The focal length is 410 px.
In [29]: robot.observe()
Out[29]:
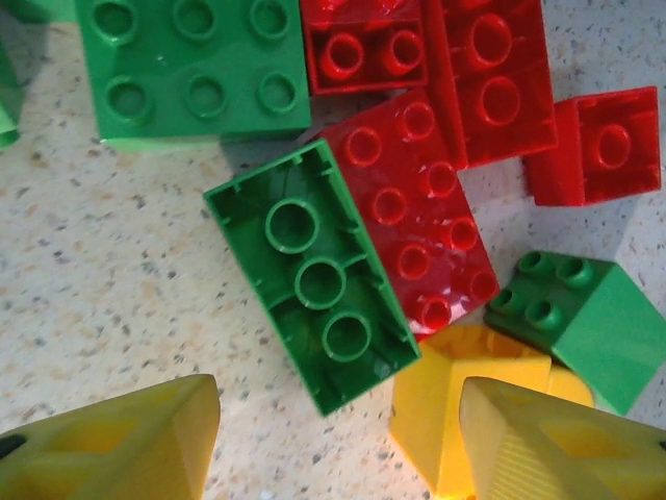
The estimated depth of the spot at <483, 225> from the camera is 13.7cm.
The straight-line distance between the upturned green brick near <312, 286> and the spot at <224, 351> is 3.6cm.
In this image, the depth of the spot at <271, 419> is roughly 12.4cm.
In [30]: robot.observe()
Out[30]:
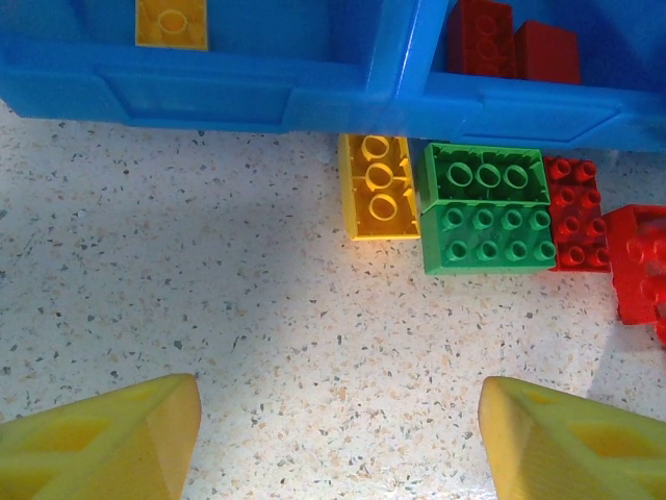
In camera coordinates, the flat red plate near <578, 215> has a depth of 21.3cm.
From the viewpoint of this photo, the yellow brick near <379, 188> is 19.1cm away.
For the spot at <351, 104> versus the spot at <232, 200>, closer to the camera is the spot at <351, 104>.
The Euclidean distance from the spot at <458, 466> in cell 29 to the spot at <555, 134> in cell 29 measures 9.5cm.
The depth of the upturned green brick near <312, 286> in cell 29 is 10.5cm.
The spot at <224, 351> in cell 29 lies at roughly 11.8cm from the camera.
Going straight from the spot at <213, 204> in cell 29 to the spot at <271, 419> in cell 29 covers 7.1cm.
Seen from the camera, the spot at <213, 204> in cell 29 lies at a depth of 9.2cm.
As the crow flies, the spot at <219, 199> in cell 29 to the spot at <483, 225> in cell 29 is 8.9cm.
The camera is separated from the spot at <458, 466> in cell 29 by 10.6cm.
